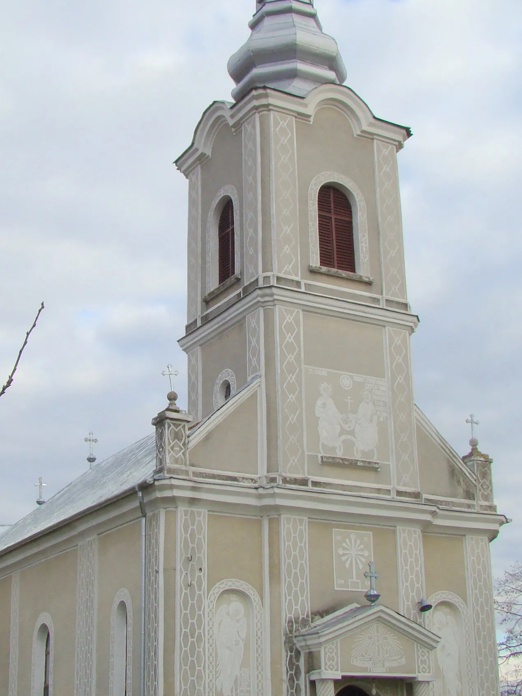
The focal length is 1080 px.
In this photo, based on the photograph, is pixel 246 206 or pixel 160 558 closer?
pixel 160 558

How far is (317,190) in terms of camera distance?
80.7 ft

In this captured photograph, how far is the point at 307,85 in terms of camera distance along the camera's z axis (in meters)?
26.4

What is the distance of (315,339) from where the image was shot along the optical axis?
23187 millimetres

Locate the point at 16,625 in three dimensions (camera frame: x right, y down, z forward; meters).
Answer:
(-6.13, 6.97, 26.84)

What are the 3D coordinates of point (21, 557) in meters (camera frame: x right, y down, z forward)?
(-6.00, 5.26, 26.81)

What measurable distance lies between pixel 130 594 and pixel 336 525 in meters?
4.34

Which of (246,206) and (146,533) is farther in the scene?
(246,206)

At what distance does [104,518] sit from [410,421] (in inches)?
275

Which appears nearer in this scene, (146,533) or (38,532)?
(146,533)

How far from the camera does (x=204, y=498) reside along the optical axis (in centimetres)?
2040

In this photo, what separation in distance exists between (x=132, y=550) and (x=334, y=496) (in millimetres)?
4153

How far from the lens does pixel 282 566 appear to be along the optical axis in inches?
819

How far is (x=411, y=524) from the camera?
75.2 feet

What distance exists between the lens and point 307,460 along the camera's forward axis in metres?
22.1

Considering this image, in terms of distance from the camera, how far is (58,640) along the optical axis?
24.3m

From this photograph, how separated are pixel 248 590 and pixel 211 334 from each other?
6.51 metres

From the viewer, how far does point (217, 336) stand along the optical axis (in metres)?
24.5

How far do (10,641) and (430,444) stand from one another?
1165 centimetres

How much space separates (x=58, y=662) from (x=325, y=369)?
352 inches

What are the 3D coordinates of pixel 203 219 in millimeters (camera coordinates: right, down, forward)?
(-1395, -3123, 26268)
